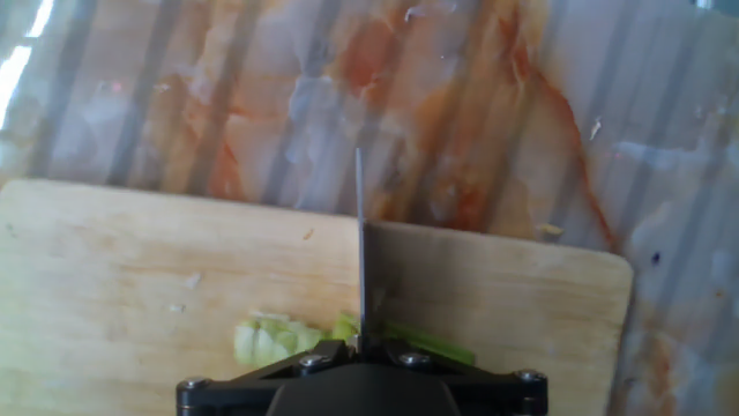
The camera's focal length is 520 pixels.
Operator: The spot at pixel column 99, row 373 — depth? Tell me briefly.
Robot: Estimated at 270 millimeters.
Operator: Let me know the depth of the spot at pixel column 570, row 31. Tell me briefly.
Robot: Somewhere near 294 millimeters.
Operator: Tell me the distance from the viewpoint to the spot at pixel column 42, row 331. Tell me briefly.
Robot: It's roughly 265 millimeters from the lens.
